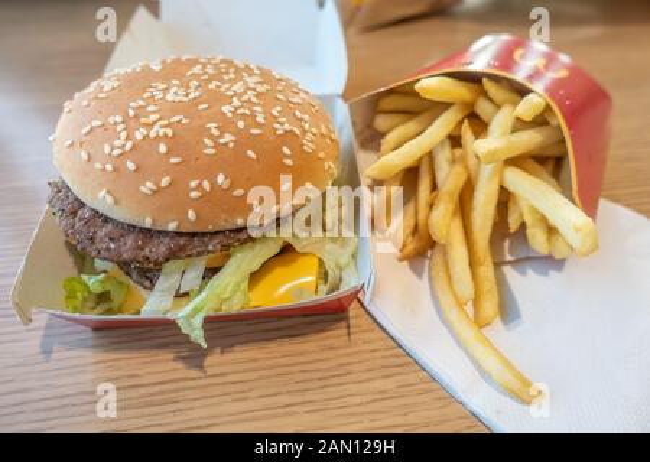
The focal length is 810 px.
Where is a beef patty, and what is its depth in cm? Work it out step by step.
Position in the image: (130, 237)
Edges: (57, 218), (249, 240)
Size in pixels = √((249 - 57)² + (240 - 218)²) = 193 px
Real size ≈ 6.6 cm
Depth = focal length × real size / size in pixels = 810 × 6.6 / 193 = 27.7 cm
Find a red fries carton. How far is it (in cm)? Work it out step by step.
Position in the image: (538, 78)
Edges: (434, 64), (607, 133)
Size in pixels = √((607 - 434)² + (133 - 64)²) = 186 px
Real size ≈ 7.3 cm
Depth = focal length × real size / size in pixels = 810 × 7.3 / 186 = 31.8 cm
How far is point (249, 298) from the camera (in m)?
0.281
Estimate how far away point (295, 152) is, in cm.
28.9
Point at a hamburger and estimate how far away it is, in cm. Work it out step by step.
Position in the image: (192, 191)
Edges: (51, 182), (354, 240)
Size in pixels = √((354 - 51)² + (240 - 182)²) = 309 px
Real size ≈ 10.8 cm
Depth = focal length × real size / size in pixels = 810 × 10.8 / 309 = 28.3 cm
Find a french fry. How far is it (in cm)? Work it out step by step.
Position in the image: (454, 228)
Edges: (439, 143), (465, 302)
Size in pixels = √((465 - 439)² + (302 - 143)²) = 161 px
Real size ≈ 5.7 cm
Depth = focal length × real size / size in pixels = 810 × 5.7 / 161 = 28.7 cm
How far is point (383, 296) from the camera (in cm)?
29.6
